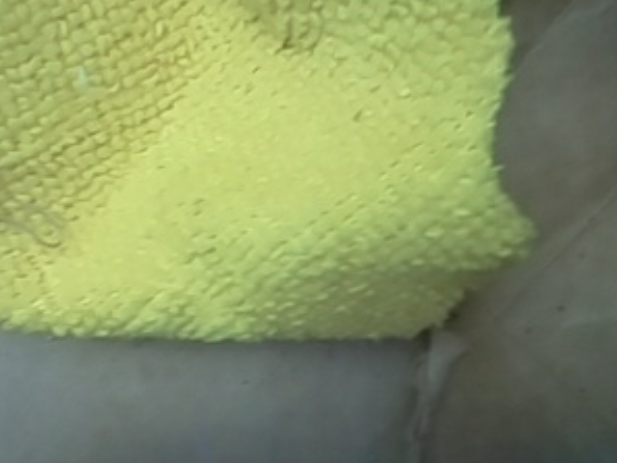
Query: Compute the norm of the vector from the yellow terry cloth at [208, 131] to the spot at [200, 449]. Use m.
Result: around 0.059 metres
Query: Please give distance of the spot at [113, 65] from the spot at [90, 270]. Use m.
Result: around 0.027 metres
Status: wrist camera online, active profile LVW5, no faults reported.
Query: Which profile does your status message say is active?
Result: Profile LVW5
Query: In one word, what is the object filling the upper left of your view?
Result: Cloth
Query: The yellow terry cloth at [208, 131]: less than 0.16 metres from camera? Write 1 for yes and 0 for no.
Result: 1
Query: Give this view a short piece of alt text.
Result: Bright yellow looped fabric on a grey-brown surface.
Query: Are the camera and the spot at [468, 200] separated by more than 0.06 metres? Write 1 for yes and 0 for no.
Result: 1
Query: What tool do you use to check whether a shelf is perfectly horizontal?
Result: A spirit level
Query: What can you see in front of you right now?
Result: I see a fuzzy, bright yellow looped cloth lying on a dull grey-brown surface with a seam or crease in it.
